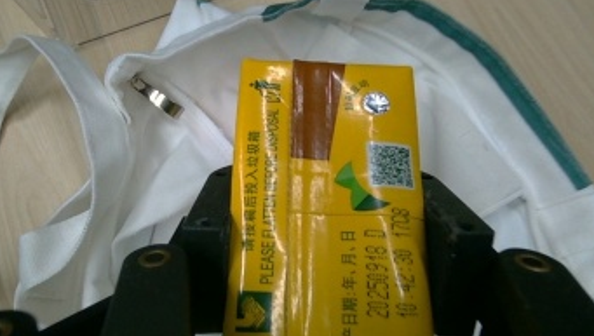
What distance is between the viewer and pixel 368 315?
72mm

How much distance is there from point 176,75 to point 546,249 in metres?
0.220

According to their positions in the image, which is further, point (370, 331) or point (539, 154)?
point (539, 154)

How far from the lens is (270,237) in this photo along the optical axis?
7.6 centimetres

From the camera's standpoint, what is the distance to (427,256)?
79 mm

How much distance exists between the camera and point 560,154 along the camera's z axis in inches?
7.41

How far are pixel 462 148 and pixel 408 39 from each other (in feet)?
0.228

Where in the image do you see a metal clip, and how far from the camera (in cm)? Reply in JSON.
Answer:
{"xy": [155, 94], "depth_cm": 21.5}

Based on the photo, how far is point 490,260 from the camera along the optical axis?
0.071 metres

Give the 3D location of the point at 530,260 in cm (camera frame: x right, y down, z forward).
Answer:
(4.1, 1.6, 6.8)

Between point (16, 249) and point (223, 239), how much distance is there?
20.7 cm

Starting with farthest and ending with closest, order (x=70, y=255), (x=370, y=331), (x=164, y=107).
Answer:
(x=164, y=107) > (x=70, y=255) > (x=370, y=331)

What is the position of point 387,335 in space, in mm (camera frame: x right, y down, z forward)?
(17, 31, 71)

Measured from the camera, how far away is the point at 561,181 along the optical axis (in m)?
0.188

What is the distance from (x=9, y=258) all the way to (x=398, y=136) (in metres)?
0.233

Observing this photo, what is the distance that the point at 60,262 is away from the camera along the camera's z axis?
165 mm

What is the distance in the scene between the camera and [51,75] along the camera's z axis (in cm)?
23.8

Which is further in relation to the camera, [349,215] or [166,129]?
[166,129]
